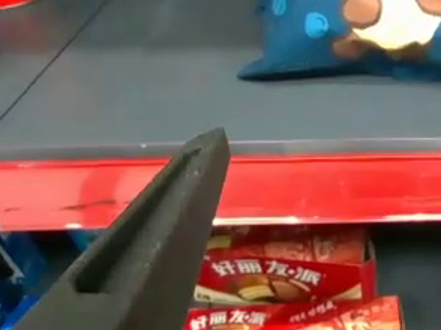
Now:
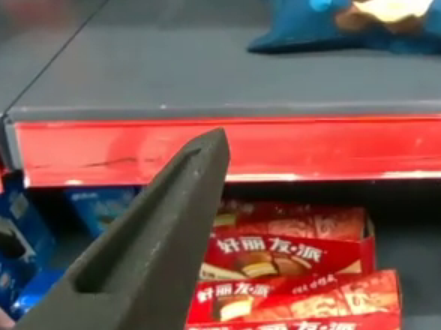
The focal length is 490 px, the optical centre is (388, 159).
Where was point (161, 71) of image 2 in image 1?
[144, 101]
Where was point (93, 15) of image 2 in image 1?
[75, 37]
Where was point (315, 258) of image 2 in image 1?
[314, 282]
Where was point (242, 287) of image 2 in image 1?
[237, 315]
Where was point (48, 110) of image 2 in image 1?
[20, 147]
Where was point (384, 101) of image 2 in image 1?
[386, 137]
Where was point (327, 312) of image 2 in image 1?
out of view
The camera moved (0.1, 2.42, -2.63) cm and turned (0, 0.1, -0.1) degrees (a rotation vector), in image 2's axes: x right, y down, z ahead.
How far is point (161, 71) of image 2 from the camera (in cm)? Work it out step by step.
In image 1: (144, 101)
Lens distortion: small
Corrected for the turn = (144, 101) rotated by (0, -0.1, 0.1) degrees = (143, 101)
Parallax in y = 101 - 71 = 30 px
Pixels from centre = 101 - 159 = -58 px
Depth = (focal length * move down - pixels from centre * move ahead) / parallax = (490 * 2.42 - (-58) * (-2.63)) / 30 = (1185.8 - 152.54) / 30 = 1033.26 / 30 = 34.4 cm
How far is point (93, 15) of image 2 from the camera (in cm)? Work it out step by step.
In image 1: (75, 37)
Lens distortion: small
Corrected for the turn = (75, 37) rotated by (0, -0.1, 0.1) degrees = (74, 36)
Parallax in y = 36 - 15 = 21 px
Pixels from centre = 36 - 159 = -123 px
Depth = (focal length * move down - pixels from centre * move ahead) / parallax = (490 * 2.42 - (-123) * (-2.63)) / 21 = (1185.8 - 323.49) / 21 = 862.31 / 21 = 41.1 cm
